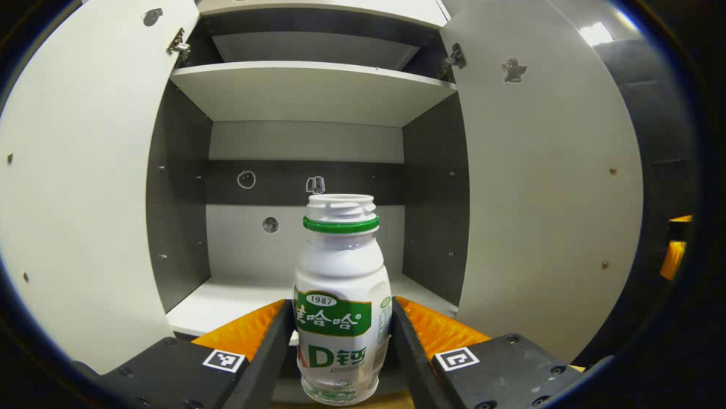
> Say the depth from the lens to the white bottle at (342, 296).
It's about 108 mm away.
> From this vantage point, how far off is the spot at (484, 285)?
Depth: 304 mm.
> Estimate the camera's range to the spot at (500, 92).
Roughly 258 mm from the viewpoint.
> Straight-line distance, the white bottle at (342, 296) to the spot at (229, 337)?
I'd say 66 mm.
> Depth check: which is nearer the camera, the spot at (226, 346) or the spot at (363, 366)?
The spot at (226, 346).
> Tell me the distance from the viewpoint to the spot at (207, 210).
About 491 mm from the camera.
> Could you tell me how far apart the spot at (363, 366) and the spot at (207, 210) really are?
I'd say 544 mm.
